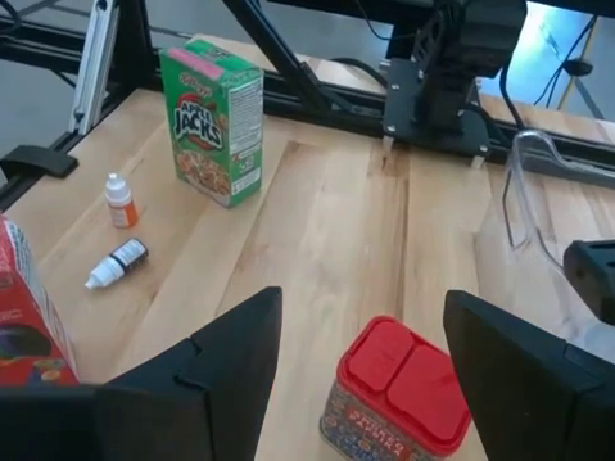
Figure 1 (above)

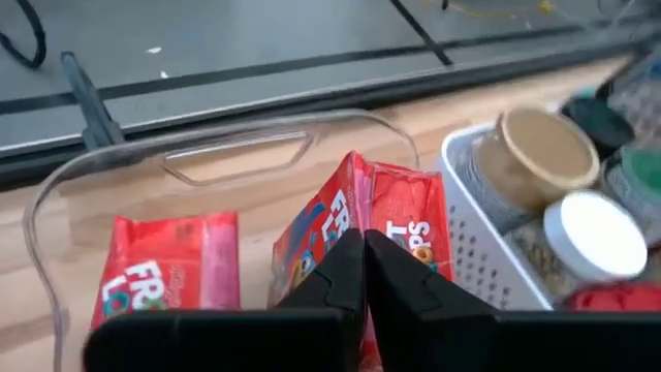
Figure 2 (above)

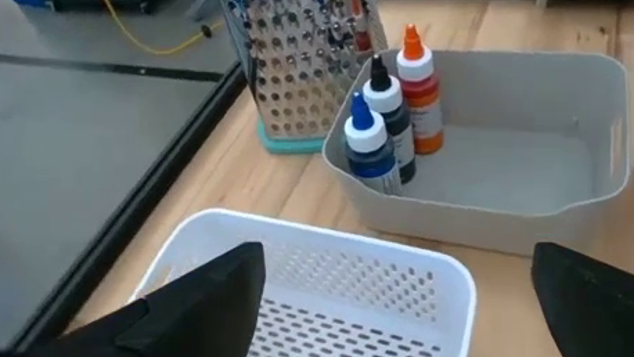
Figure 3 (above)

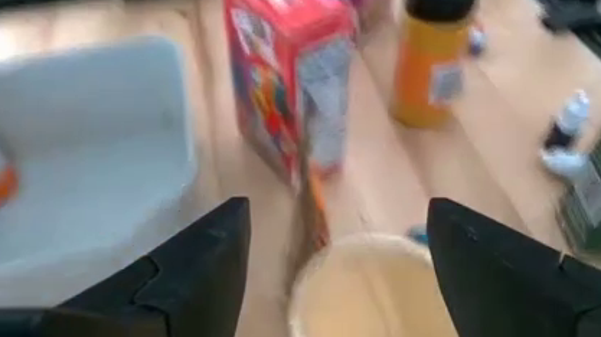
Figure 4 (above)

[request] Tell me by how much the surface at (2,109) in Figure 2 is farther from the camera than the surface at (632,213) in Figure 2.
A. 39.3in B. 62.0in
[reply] A
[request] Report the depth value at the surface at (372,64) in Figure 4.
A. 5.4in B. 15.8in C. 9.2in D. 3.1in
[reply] B
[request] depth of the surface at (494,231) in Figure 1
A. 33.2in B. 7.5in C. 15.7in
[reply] C
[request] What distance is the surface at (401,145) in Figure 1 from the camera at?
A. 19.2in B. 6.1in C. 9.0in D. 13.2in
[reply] A
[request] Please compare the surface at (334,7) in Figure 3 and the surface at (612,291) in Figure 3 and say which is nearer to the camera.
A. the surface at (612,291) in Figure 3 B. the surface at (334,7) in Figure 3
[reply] A
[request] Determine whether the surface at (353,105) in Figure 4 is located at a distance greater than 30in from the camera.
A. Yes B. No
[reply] B
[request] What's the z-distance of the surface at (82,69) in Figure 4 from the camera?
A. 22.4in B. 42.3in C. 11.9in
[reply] C
